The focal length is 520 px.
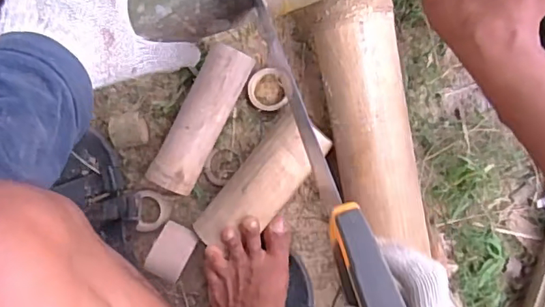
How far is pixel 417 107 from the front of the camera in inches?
26.11

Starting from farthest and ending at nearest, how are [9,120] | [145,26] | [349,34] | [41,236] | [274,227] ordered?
[274,227] → [349,34] → [145,26] → [9,120] → [41,236]

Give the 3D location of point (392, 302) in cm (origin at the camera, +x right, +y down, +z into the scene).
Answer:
(7.0, 8.6, 29.8)

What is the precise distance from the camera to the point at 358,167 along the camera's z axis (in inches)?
22.19

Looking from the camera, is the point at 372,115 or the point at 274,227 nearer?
the point at 372,115

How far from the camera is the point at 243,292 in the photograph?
1.941 ft

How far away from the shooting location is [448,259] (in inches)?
25.11

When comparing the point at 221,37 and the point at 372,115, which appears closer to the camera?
the point at 372,115

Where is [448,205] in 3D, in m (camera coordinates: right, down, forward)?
(0.223, 0.066, 0.651)

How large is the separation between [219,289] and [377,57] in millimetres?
320

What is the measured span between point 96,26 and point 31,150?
4.40 inches

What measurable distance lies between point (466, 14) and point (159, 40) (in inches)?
12.02

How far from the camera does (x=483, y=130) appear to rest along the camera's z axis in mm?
668

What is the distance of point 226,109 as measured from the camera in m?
0.619

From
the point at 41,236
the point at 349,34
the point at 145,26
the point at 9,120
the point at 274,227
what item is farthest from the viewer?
the point at 274,227

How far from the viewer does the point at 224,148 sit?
65.1cm

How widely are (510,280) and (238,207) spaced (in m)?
0.365

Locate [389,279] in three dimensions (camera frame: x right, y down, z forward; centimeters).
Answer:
(6.9, 7.4, 30.2)

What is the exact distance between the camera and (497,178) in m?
0.672

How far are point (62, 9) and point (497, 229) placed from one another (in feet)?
1.845

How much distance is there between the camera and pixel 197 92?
2.012 ft

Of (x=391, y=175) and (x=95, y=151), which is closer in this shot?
(x=391, y=175)

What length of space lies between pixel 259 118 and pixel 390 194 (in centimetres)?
19.2
